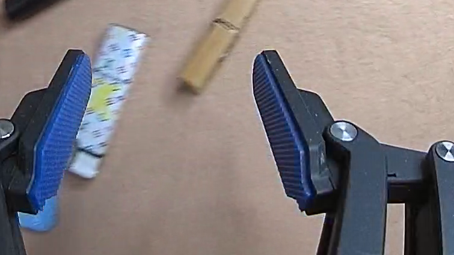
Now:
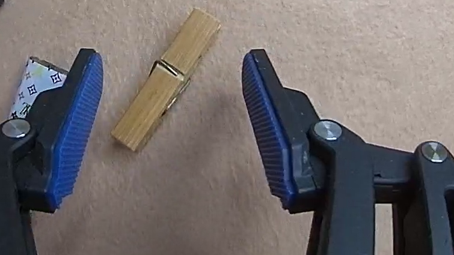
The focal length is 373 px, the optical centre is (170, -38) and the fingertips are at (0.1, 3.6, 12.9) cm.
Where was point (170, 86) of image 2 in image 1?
[225, 38]
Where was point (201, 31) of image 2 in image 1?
out of view
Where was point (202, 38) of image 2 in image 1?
[247, 4]
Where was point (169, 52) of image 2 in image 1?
[223, 15]
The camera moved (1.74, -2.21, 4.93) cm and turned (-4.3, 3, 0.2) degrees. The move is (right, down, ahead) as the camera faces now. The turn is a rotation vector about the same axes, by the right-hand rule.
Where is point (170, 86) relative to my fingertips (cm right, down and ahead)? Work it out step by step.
Match in image 1: (225, 38)
Lens distortion: small
With the camera's turn undone = (225, 38) rotated by (4.3, -3, -0.2) degrees = (205, 9)
Parallax in y = 9 − 86 = -77 px
Pixels from centre = 9 − (-38) = 47 px
Depth = (focal length × move down − pixels from centre × move ahead) ÷ parallax = (373 × (-2.21) − 47 × 4.93) ÷ (-77) = (-824.33 − 231.71) ÷ (-77) = -1056.04 ÷ (-77) = 13.7 cm
Right of the camera ≈ 0.0 cm
Down from the camera ≈ 4.8 cm
From the fingertips = (right, down, depth) − fingertips = (0.0, 4.8, 13.7) − (0.1, 3.6, 12.9) = (-0.1, 1.2, 0.8) cm
Would closing now pinch that exact spot? maybe
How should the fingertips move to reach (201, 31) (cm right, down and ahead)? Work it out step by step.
Match in image 1: out of view, so can't triangulate
Estimated depth ≈ 13.6 cm
Right of the camera = (x − centre x) × depth ÷ focal length = (201 − 170) × 13.6 ÷ 373 = 1.1 cm
Down from the camera = (y − centre y) × depth ÷ focal length = (31 − (-38)) × 13.6 ÷ 373 = 2.5 cm
From the fingertips = (right, down, depth) − fingertips = (1.1, 2.5, 13.6) − (0.1, 3.6, 12.9) = (1.0, -1.1, 0.7) cm
Would closing now pinch that exact spot? maybe
